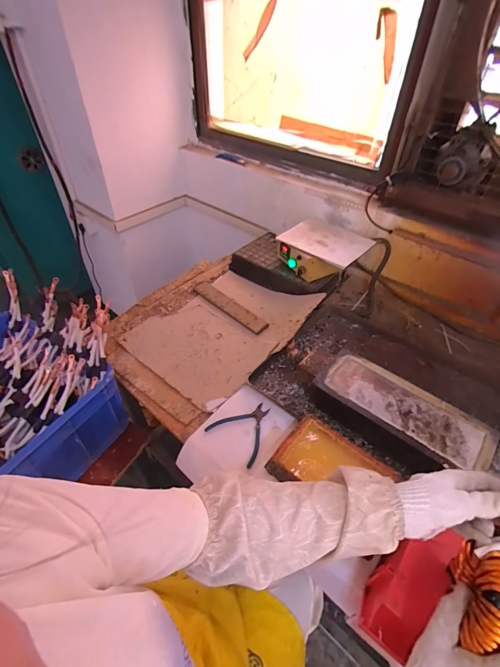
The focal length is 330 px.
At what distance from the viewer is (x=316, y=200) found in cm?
113.6

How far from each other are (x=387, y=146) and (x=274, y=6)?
0.564 meters

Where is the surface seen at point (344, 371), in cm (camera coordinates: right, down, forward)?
(21.0, 8.4, 73.9)

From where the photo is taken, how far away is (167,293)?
3.566ft

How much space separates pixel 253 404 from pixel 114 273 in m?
1.255

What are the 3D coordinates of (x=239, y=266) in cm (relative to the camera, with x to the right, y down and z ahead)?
(-3.6, -23.6, 117.2)

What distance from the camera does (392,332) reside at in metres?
0.953

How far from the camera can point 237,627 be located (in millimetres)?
507

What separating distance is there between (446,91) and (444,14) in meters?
0.199

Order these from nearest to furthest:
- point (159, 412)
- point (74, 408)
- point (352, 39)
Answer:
point (74, 408), point (159, 412), point (352, 39)

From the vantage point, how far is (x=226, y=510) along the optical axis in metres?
0.356

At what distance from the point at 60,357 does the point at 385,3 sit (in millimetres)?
1191

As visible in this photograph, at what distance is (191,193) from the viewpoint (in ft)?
5.168

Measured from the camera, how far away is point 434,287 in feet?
3.369

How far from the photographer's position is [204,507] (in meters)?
0.356

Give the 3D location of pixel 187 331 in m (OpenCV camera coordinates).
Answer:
(-0.187, -0.007, 0.982)

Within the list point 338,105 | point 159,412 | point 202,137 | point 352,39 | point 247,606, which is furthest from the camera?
point 202,137

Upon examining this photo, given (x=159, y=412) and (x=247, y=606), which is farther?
(x=159, y=412)

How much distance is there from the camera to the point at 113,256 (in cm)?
160.8

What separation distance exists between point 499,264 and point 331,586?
2.821 feet

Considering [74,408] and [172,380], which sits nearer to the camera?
[74,408]

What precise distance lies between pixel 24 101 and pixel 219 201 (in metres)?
0.851

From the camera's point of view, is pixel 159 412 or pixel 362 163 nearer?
pixel 159 412
